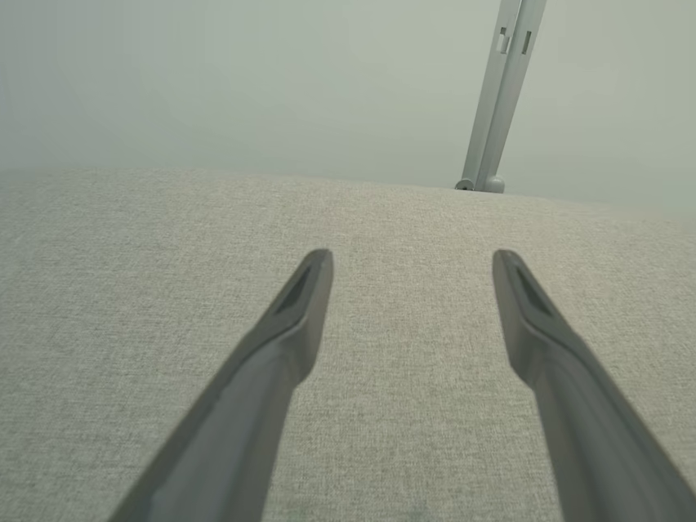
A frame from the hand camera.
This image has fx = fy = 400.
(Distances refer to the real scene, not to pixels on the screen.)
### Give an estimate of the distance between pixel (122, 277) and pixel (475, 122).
About 60.2 centimetres.

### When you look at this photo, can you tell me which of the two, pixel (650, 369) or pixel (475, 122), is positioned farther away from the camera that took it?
Pixel (475, 122).

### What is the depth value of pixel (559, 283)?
About 27.3 centimetres.

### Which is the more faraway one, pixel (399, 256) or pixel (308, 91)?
Pixel (308, 91).

